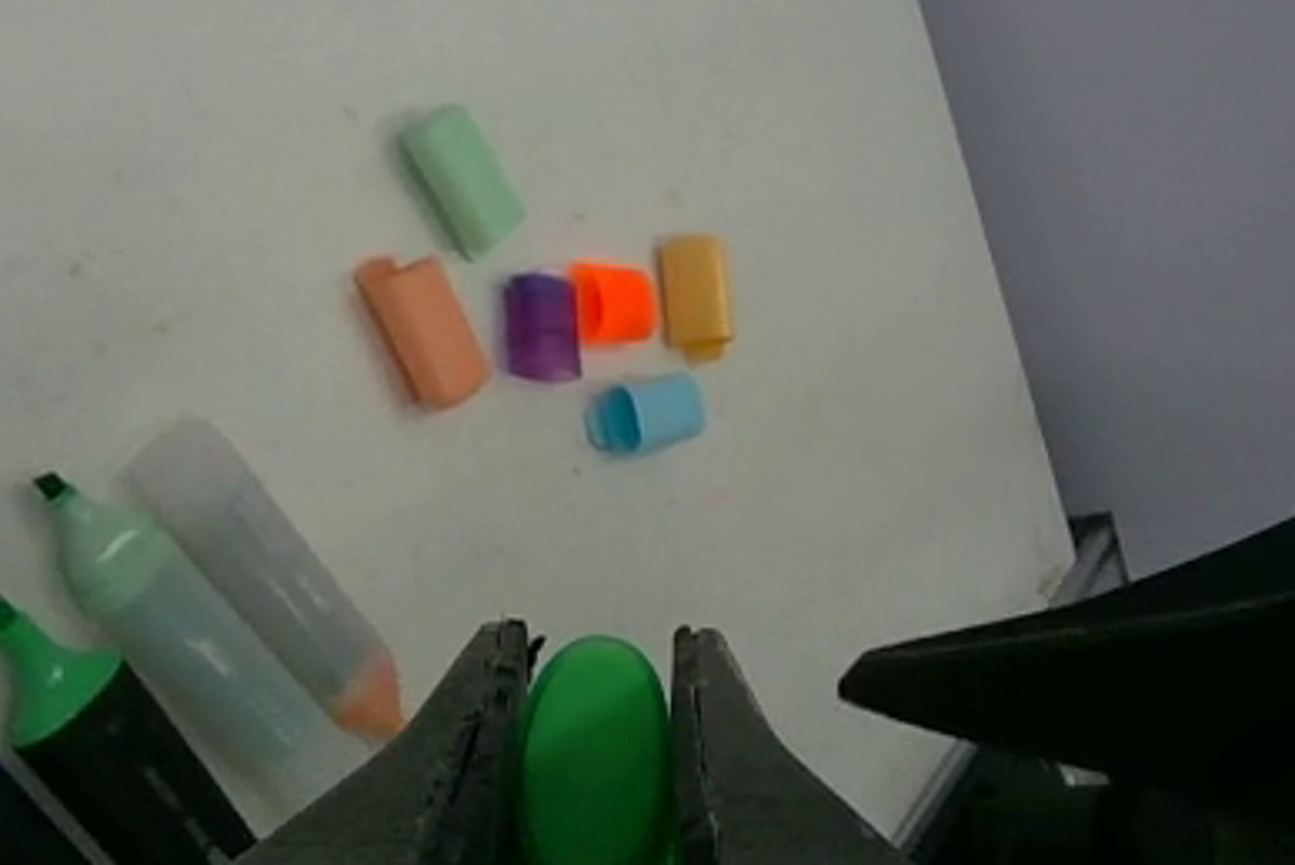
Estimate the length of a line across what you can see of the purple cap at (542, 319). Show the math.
Real span ~ 3.2 cm
Edges: (542, 275), (542, 379)
Span in the image = 379 - 275 = 104 px
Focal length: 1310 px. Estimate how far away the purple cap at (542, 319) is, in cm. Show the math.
Depth = focal length * real span / span in the image = 1310 * 3.2 / 104 = 40.3 cm
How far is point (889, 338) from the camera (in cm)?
63.0
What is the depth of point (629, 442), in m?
0.431
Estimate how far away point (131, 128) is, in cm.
30.9
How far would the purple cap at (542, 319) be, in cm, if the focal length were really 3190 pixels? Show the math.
Depth = focal length * real span / span in the image = 3190 * 3.2 / 104 = 98.2 cm
